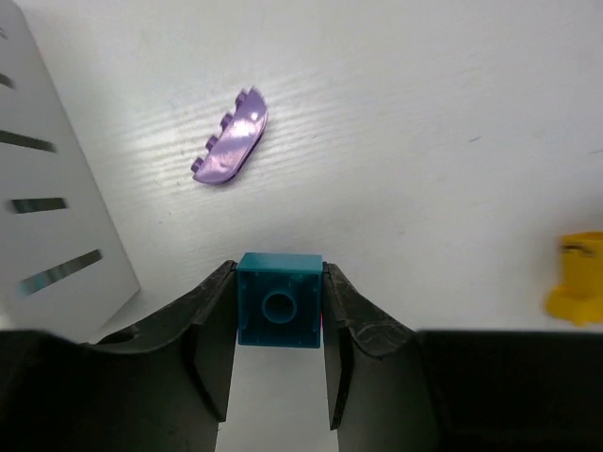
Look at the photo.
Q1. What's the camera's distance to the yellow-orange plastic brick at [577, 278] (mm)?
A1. 272 millimeters.

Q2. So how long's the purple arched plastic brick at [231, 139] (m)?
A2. 0.060 meters.

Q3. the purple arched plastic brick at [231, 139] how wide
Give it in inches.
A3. 0.8 inches.

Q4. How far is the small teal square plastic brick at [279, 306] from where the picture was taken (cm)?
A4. 13.5 centimeters.

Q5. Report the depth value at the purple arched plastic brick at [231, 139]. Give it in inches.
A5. 8.5 inches.

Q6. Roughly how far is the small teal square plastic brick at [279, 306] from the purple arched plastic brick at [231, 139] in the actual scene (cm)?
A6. 11.8 centimeters.

